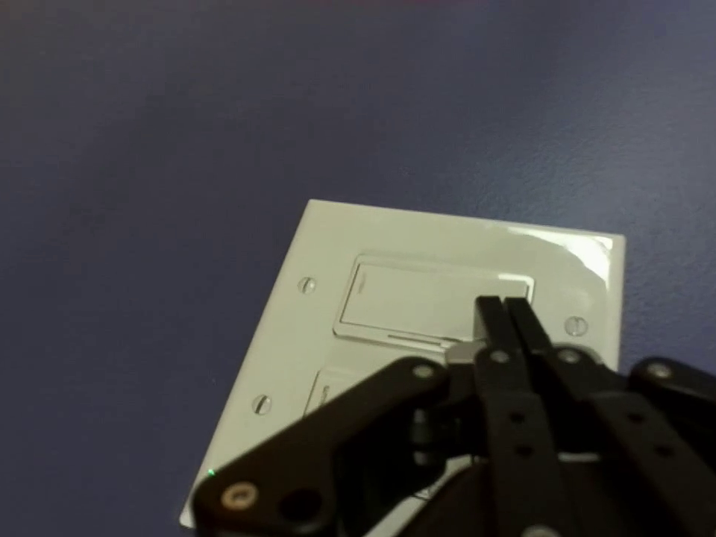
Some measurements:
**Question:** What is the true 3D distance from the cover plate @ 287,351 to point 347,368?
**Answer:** Straight line: 2.3 cm.

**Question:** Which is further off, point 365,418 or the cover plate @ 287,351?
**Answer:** It's the cover plate @ 287,351.

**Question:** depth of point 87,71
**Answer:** Depth: 32.4 cm.

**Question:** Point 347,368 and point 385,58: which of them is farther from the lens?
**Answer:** The farther one is point 385,58.

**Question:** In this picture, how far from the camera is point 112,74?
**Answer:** Roughly 31.7 cm from the viewpoint.

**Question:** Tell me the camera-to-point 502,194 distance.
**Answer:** Estimated at 21.0 cm.

